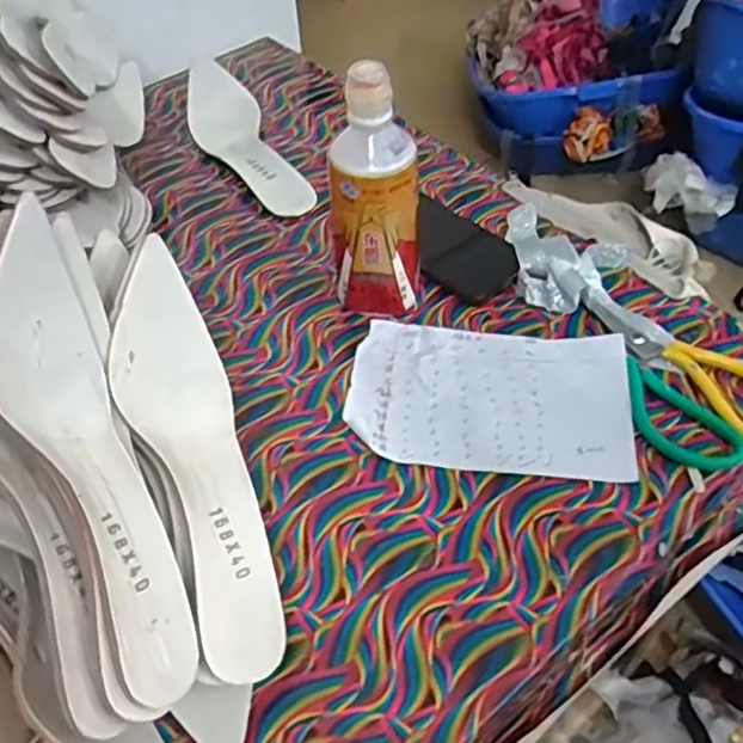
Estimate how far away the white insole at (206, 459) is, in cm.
42.8
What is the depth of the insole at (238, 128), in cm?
74.4
